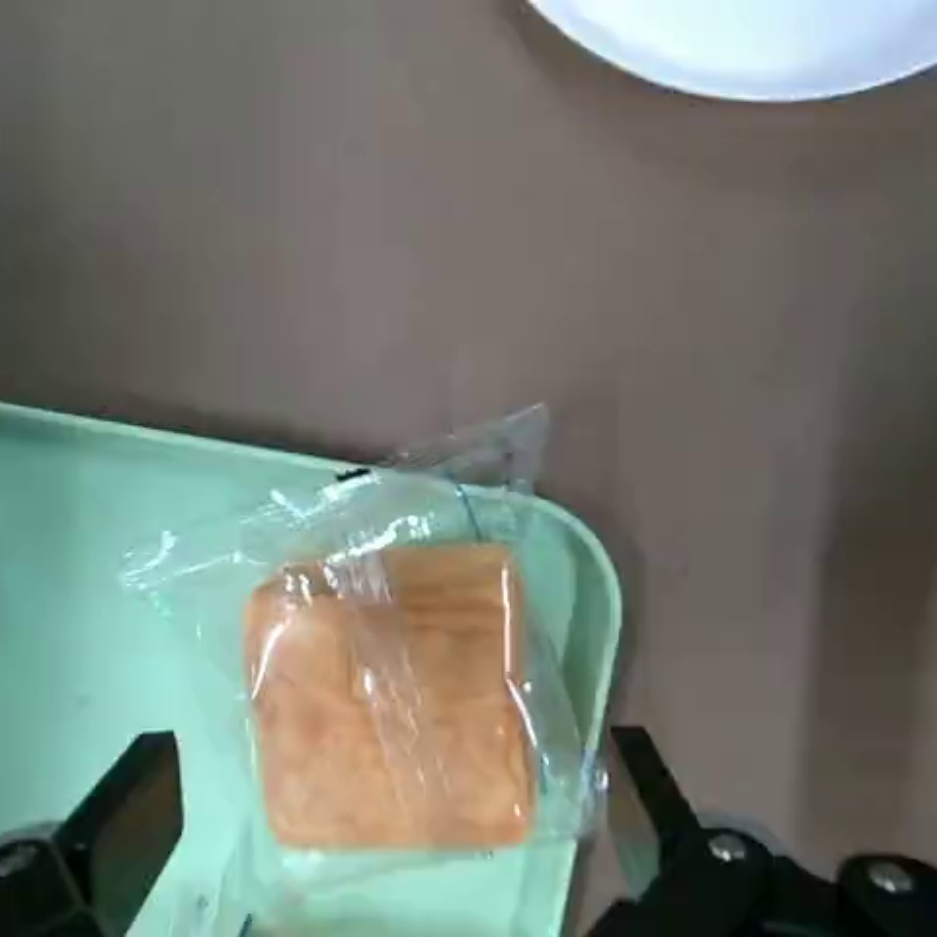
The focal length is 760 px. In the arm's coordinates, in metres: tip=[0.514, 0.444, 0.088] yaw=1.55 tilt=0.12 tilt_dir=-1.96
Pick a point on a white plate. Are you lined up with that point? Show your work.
White plate: at (748, 49)
Where the gripper would land: (423, 680)
Error right in the picture ≈ 0.086 m
Error up in the picture ≈ 0.166 m
Picture right, in the arm's axes = (cos(yaw), sin(yaw)) = (cos(1.55), sin(1.55)) = (0.021, 1.000)
Picture up, in the arm's axes = (-sin(yaw), cos(yaw)) = (-1.000, 0.021)
Move = error right × picture right + error up × picture up = 0.086 × (0.021, 1.000) + 0.166 × (-1.000, 0.021) = (-0.164, 0.089) m
New position = tip + move = (0.514, 0.444) + (-0.164, 0.089) = (0.350, 0.533) m
Length of the move = √((-0.164)² + 0.089²) = 0.187 m
Lined up (within 0.02 m)? 0.187 ≥ 0.02, so no
